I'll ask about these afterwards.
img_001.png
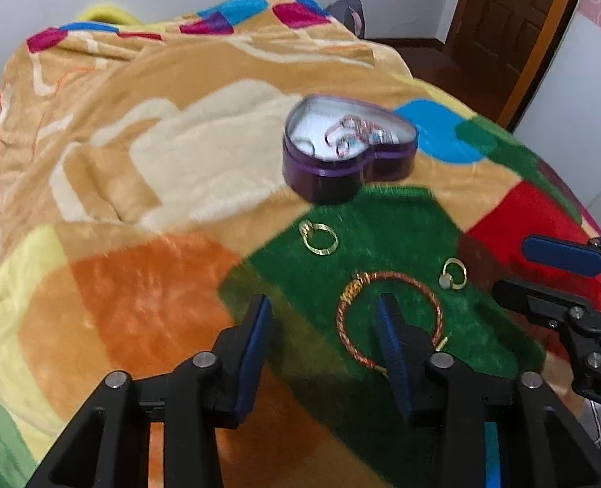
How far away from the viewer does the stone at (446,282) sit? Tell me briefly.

163 mm or so.

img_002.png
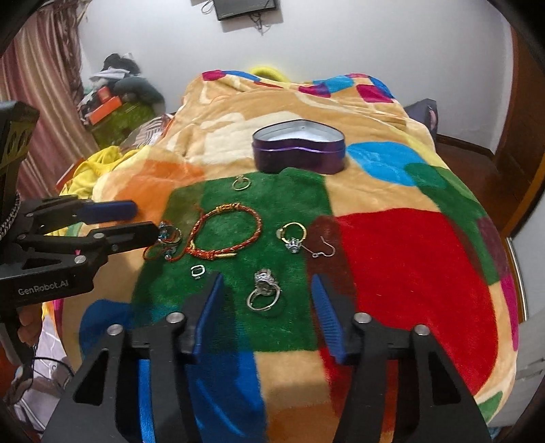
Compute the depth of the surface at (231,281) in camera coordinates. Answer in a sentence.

The depth is 130 mm.

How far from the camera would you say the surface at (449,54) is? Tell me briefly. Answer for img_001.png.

Approximately 1640 mm.

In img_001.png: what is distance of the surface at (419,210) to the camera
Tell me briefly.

Close to 191 mm.

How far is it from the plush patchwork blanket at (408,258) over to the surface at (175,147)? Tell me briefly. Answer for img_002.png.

Straight line: 336 mm.

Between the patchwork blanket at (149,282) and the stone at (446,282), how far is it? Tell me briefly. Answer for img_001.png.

About 168 mm, straight-line.

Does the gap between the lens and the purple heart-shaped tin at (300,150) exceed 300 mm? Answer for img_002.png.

No

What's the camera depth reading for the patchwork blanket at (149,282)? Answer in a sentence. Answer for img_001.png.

I'd estimate 154 mm.

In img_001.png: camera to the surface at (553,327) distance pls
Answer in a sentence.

Its depth is about 99 mm.

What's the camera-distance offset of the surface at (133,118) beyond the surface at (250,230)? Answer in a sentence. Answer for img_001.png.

It's 57 mm deeper.

